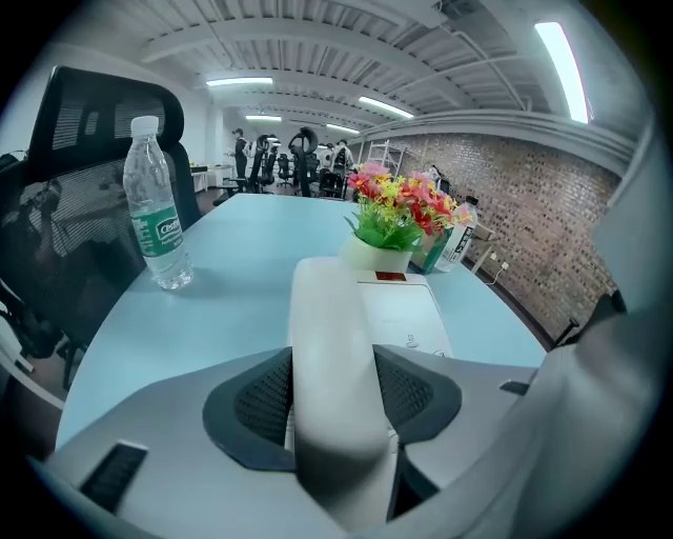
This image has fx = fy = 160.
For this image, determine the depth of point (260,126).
345.4 centimeters
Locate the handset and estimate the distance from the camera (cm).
(332,337), 8.2 centimeters
